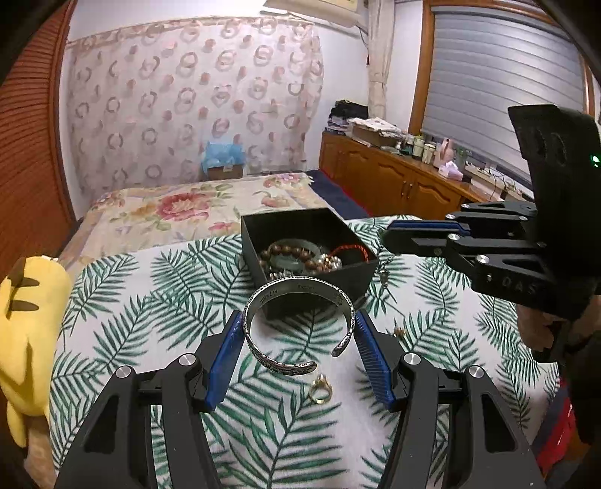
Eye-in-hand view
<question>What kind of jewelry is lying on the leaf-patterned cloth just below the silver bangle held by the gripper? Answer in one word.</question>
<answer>Ring</answer>
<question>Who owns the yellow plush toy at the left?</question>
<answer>The photo can't tell us who owns the plush toy.</answer>
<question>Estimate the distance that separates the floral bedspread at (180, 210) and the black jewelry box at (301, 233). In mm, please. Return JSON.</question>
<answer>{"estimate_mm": 870}</answer>
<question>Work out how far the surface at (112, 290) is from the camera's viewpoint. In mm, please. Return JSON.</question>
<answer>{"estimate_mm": 228}</answer>
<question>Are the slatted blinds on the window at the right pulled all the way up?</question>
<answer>No, the blinds are lowered over the window.</answer>
